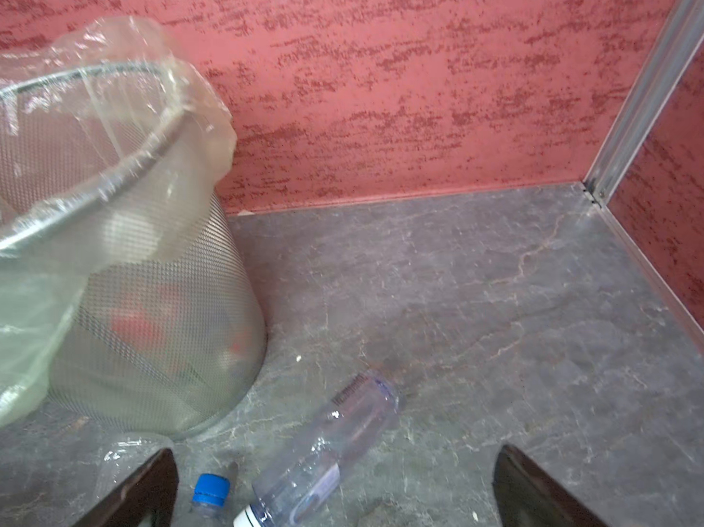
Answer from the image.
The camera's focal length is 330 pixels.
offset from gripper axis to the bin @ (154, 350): 141 mm left and 79 mm down
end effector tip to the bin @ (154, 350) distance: 222 mm
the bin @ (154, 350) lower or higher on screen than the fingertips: higher
